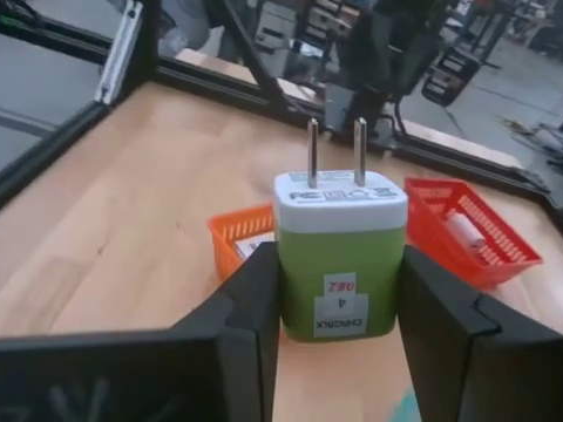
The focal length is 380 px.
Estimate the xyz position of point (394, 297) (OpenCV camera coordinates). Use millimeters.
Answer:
(29, 22, 95)

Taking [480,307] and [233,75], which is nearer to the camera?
[480,307]

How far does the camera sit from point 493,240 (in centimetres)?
47.0

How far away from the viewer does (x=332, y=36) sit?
0.396 metres

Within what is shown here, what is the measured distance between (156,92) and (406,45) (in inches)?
14.74

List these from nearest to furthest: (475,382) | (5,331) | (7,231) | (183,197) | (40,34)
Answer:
1. (475,382)
2. (5,331)
3. (7,231)
4. (183,197)
5. (40,34)

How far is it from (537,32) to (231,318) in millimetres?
5484

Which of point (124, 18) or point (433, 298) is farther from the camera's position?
point (124, 18)

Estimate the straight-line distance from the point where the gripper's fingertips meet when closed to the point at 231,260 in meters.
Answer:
0.201

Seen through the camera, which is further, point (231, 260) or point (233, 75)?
point (233, 75)

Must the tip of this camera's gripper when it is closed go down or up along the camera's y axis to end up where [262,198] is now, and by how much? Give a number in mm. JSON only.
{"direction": "up", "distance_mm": 33}

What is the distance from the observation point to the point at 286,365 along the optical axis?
0.299 metres

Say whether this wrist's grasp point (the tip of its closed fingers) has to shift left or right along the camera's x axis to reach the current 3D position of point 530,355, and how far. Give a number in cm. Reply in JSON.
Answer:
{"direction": "right", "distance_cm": 1.9}

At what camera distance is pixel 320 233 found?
0.289ft

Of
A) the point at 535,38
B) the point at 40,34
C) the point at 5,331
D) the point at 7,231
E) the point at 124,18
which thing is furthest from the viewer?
the point at 535,38

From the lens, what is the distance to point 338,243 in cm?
8.9

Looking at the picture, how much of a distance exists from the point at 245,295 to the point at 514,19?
551.7 centimetres

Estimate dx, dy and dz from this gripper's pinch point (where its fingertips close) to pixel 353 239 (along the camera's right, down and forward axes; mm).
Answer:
(-1, -11, -19)

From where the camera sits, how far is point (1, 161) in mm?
387

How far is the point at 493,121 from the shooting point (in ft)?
12.367

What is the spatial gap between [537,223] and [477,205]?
210 mm

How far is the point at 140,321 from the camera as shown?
0.969 feet

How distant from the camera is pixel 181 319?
6.4 cm

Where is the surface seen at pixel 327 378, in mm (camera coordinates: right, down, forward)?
(37, 133, 300)

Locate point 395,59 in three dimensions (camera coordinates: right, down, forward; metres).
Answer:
(0.119, -0.158, 0.386)

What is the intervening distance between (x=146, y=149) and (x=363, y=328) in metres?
0.427

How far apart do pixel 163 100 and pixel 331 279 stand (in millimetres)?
544
